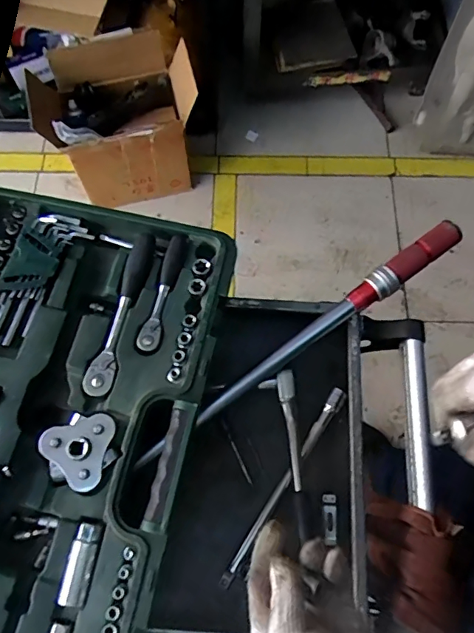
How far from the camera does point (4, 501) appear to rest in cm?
46.6

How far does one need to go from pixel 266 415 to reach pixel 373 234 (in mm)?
1161

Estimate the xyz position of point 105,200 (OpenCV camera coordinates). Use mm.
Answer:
(-433, -384, 1576)

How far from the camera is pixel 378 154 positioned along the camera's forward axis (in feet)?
5.712

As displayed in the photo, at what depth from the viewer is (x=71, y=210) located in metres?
0.602

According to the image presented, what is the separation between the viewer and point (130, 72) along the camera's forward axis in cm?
144.4

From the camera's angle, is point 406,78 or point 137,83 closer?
point 137,83

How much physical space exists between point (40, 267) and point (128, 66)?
43.84 inches

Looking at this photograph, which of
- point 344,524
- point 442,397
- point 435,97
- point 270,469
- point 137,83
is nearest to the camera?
point 442,397

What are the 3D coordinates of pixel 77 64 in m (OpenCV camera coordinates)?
(-0.465, -0.735, 1.396)

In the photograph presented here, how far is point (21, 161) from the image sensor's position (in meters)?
1.664

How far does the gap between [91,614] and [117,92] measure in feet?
4.454

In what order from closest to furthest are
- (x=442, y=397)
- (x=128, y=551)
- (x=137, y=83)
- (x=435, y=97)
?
1. (x=442, y=397)
2. (x=128, y=551)
3. (x=137, y=83)
4. (x=435, y=97)

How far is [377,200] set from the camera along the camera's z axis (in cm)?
166.2

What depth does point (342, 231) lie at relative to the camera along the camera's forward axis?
5.280ft

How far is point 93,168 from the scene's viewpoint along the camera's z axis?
1.461m

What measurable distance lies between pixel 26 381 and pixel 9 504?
0.122 metres

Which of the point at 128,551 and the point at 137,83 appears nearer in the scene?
the point at 128,551

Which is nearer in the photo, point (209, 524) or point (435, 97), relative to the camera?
point (209, 524)

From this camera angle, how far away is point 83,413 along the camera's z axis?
1.634 feet

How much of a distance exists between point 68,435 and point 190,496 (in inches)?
6.26

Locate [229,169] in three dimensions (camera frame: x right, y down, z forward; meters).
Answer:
(-0.028, -0.520, 1.694)

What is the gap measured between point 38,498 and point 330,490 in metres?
0.312
